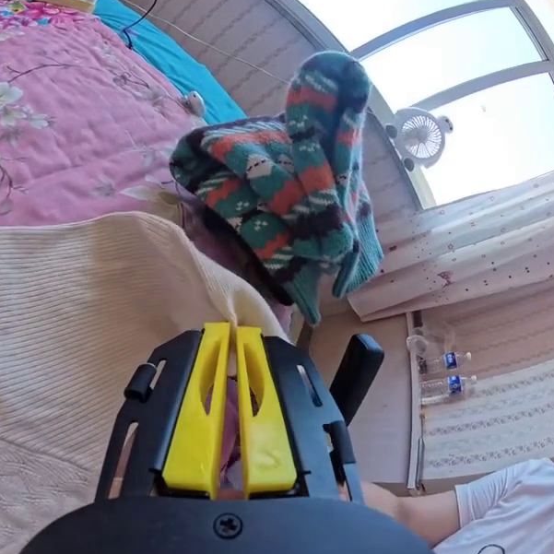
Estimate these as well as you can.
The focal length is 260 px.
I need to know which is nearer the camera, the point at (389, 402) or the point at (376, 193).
The point at (389, 402).
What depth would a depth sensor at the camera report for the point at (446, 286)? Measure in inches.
49.7 inches.
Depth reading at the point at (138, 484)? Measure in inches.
1.8 inches.
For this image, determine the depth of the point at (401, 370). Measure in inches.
47.1 inches.
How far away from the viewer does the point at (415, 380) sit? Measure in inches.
42.9 inches.
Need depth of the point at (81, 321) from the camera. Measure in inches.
8.0 inches.
